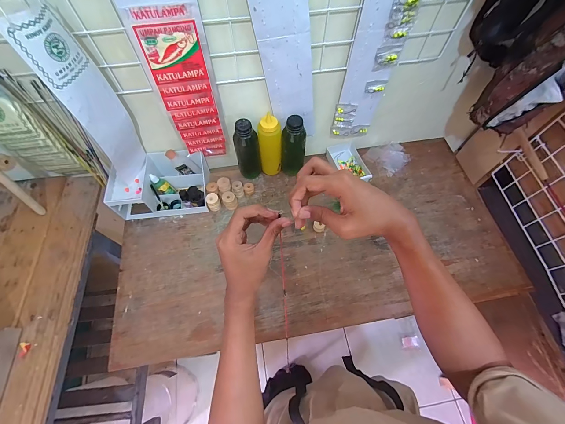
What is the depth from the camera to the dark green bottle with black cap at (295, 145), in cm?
71.3
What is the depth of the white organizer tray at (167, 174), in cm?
71.8
